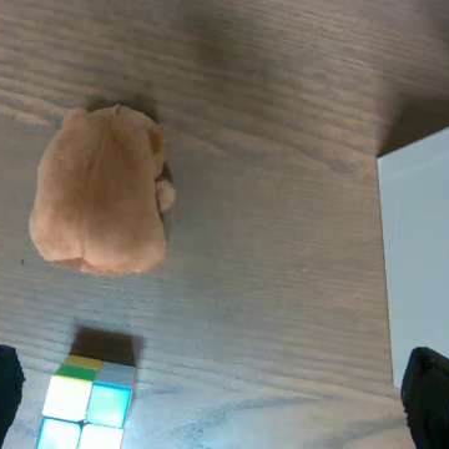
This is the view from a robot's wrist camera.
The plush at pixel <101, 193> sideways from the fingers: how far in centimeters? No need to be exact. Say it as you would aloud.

six centimetres left

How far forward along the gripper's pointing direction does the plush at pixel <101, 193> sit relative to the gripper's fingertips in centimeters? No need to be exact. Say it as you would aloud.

fourteen centimetres

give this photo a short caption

tabletop with a few small objects

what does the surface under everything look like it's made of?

wood, or something wood-grained

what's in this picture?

a brown plush toy, a colorful puzzle cube and part of a pale boxy object sit on a wood-grain surface, with dark gripper tips at the lower edges.

